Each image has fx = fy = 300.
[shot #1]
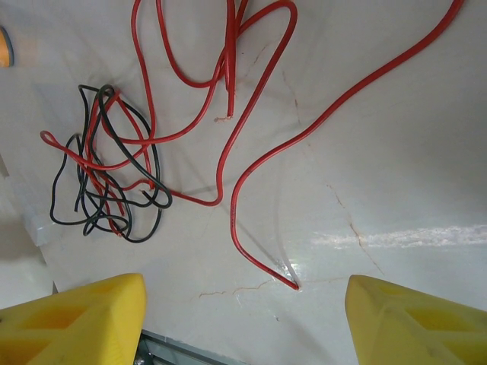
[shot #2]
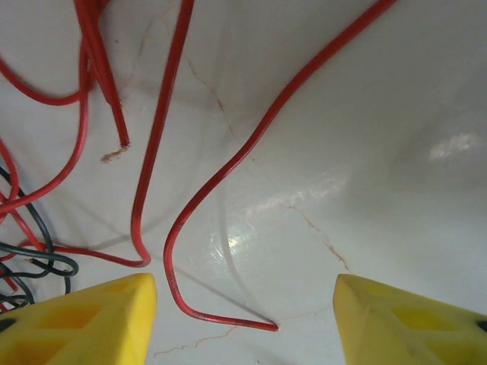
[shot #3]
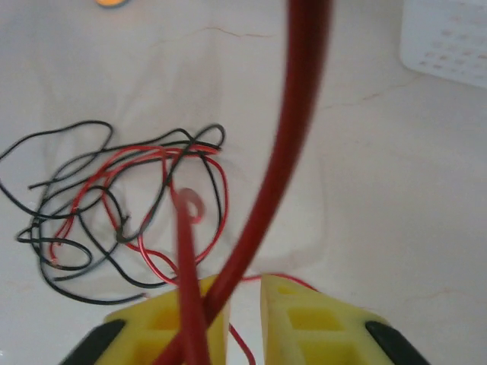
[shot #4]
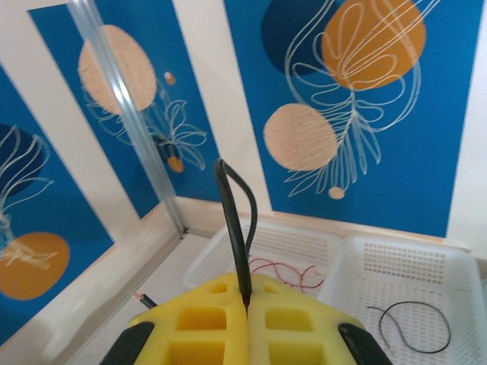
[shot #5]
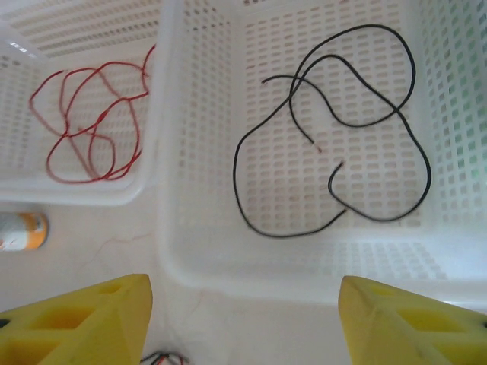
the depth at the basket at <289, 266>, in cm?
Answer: Approximately 23.8 cm.
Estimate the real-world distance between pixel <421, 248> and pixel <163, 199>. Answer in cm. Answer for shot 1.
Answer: Somewhere around 19.9 cm.
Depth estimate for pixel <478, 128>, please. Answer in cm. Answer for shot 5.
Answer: 21.2 cm, roughly.
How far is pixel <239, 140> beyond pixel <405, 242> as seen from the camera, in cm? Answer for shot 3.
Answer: It's 4.8 cm deeper.
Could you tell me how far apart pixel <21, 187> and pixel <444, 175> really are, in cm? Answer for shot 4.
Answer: 89.6 cm
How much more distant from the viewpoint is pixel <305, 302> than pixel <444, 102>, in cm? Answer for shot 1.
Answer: That's about 7.7 cm.
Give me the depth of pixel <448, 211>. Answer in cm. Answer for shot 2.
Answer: It's roughly 9.8 cm from the lens.
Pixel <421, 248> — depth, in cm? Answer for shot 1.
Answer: About 14.0 cm.
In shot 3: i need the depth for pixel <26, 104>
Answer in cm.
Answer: That's 31.4 cm.
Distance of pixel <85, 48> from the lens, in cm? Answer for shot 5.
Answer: Around 44.6 cm.
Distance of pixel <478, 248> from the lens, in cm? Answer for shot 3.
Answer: Close to 21.1 cm.
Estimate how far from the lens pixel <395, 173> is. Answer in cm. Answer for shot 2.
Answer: It's about 9.8 cm away.
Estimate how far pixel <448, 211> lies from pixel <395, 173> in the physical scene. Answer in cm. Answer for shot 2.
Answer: I get 2.2 cm.
